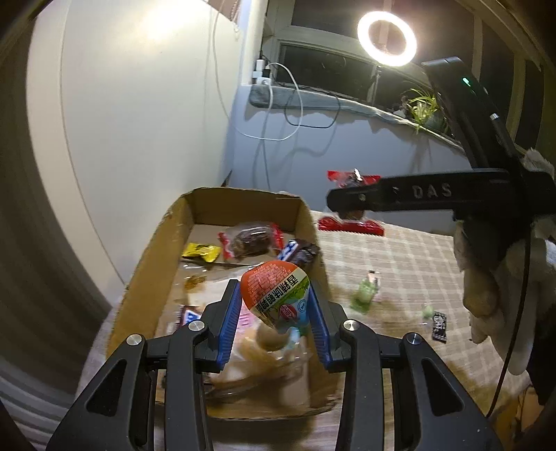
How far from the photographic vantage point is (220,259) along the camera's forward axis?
26.1 centimetres

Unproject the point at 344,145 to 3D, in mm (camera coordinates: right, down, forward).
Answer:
(248, -298, 682)

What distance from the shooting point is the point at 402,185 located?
0.093 metres

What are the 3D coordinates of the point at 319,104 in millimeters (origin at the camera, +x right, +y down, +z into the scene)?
(147, -410, 600)

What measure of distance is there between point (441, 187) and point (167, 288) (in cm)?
25.6

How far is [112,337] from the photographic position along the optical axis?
110 millimetres

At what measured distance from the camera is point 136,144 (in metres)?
0.214

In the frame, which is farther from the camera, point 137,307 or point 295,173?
point 295,173

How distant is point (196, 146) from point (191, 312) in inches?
14.73

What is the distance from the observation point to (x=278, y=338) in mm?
145

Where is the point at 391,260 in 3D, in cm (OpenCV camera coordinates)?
(18.9, 4.9, 30.5)

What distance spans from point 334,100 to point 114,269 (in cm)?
72.0

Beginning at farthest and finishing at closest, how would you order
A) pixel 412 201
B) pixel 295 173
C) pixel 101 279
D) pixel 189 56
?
pixel 295 173
pixel 189 56
pixel 101 279
pixel 412 201

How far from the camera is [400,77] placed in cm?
98.0

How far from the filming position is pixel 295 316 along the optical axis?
10.8 cm

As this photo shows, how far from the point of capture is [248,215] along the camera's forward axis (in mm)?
308

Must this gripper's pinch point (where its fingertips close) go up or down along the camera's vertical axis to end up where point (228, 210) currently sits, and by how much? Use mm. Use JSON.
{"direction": "up", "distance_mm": 64}

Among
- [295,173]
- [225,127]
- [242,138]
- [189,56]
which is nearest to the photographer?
[189,56]

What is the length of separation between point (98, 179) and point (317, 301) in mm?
230

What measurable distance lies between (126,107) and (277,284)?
249mm

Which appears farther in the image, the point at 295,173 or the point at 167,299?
the point at 295,173

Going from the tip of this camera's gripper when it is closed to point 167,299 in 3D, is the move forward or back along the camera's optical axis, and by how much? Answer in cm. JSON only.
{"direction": "forward", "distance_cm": 7.7}

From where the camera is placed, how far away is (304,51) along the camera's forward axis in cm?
101.5

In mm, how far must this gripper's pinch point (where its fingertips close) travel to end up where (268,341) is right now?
50

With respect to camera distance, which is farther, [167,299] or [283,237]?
[283,237]

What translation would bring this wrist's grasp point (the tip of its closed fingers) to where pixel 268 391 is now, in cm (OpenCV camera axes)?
(-0.5, 10.7, 1.8)

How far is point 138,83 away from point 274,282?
27.1 centimetres
